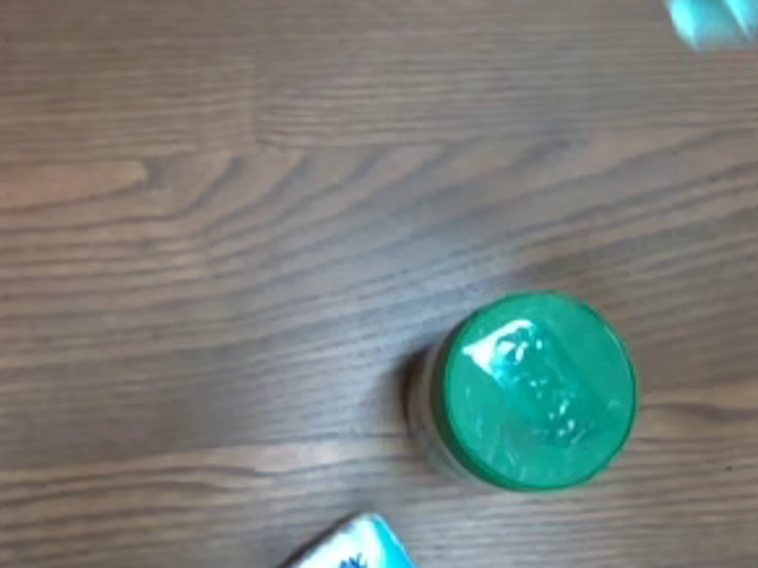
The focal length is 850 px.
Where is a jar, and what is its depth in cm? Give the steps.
Location: (522, 384)
Edges: (523, 295), (523, 491)
Size in the image = 491 - 295 = 196 px
True size ~ 6.2 cm
Distance = focal length * true size / size in the image = 850 * 6.2 / 196 = 26.9 cm
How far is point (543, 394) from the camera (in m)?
0.273
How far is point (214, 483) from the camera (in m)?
0.334
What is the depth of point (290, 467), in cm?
34.0
